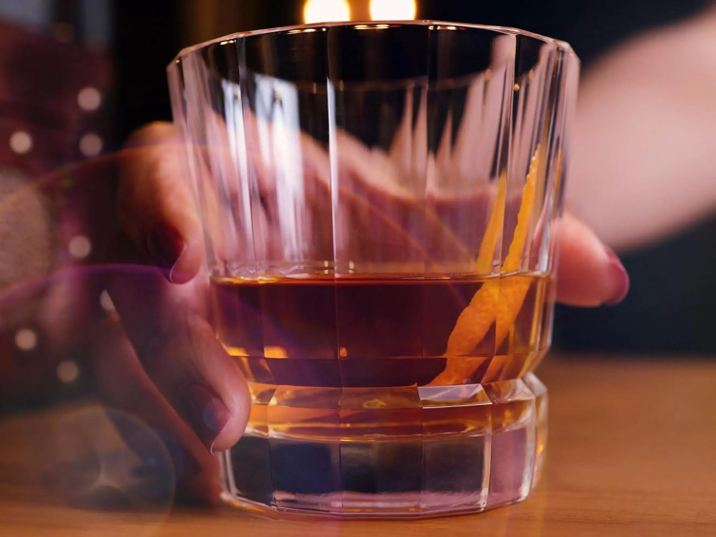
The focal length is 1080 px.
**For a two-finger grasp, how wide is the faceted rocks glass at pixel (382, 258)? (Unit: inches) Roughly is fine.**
Looks like 3 in.

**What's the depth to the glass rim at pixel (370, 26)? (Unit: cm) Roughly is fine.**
Around 23 cm.

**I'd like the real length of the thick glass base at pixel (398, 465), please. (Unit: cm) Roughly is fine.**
About 7 cm.

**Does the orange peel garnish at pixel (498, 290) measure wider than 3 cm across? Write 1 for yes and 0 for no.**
0

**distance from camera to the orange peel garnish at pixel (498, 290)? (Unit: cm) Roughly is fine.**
I'd say 24 cm.

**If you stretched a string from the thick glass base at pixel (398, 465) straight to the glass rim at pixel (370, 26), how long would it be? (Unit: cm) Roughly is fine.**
Roughly 9 cm in a straight line.

